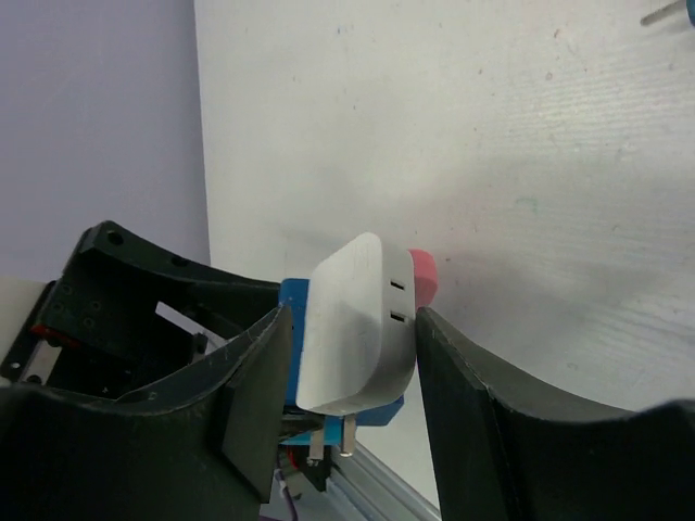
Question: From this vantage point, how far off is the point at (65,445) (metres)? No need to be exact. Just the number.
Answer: 0.04

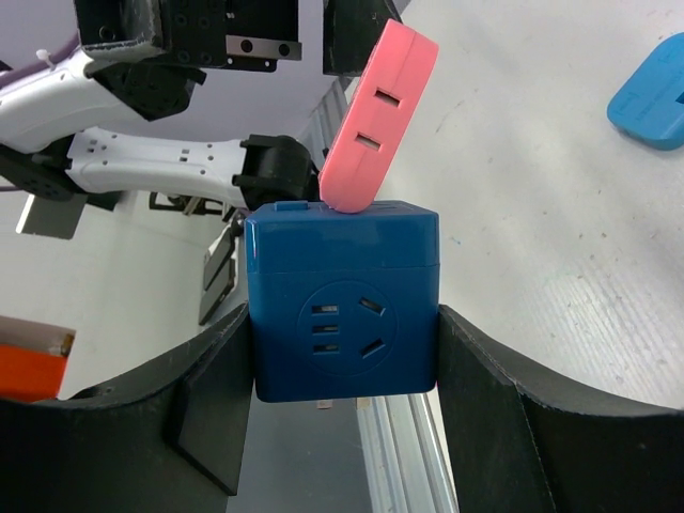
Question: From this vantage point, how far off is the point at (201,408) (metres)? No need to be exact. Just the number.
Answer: 0.09

